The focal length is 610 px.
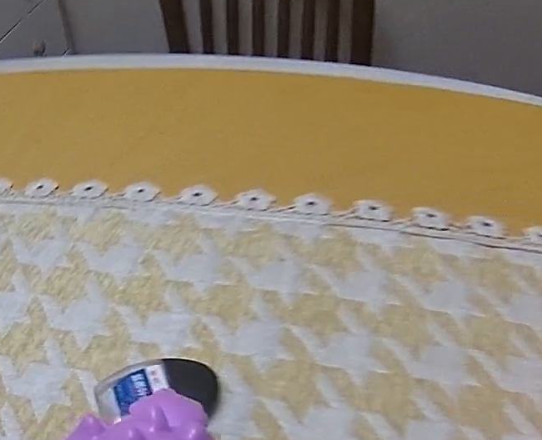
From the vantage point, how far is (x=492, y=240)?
349 mm

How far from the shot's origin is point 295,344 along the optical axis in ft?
0.958

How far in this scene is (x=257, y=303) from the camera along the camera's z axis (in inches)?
12.26

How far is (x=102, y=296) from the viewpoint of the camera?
317 mm

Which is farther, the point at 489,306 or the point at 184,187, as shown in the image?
the point at 184,187

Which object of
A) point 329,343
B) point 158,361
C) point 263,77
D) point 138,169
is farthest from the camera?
point 263,77

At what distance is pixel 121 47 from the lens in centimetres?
124.3

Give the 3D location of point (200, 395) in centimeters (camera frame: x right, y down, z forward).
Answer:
(-2.9, 7.4, 25.6)

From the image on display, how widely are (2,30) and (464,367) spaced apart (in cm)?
93.7

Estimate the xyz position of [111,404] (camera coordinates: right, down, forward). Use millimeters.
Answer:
(-70, 81, 260)

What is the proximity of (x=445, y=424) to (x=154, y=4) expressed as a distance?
1.095 meters

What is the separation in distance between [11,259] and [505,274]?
281 millimetres

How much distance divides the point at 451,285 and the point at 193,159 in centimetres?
18.5

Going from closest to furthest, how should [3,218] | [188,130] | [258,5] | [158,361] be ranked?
[158,361] < [3,218] < [188,130] < [258,5]

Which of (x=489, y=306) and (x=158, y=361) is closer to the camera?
(x=158, y=361)

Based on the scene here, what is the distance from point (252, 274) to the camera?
12.92 inches

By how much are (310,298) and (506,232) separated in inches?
5.22

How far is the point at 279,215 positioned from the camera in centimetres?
36.3

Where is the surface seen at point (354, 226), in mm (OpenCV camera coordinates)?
(48, 3, 356)

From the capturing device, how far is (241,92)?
0.477 m

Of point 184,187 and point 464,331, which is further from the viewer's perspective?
point 184,187

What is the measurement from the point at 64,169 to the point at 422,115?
0.850 feet

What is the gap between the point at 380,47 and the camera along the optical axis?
3.867ft
